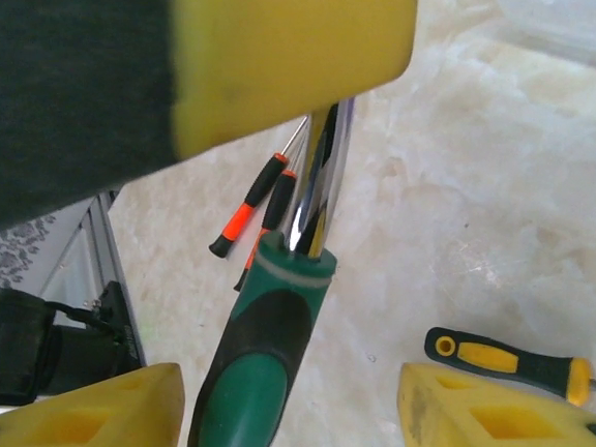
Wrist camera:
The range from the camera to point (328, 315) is 24.1 cm.
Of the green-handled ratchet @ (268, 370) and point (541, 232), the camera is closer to the green-handled ratchet @ (268, 370).
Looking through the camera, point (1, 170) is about 4.0 cm away.
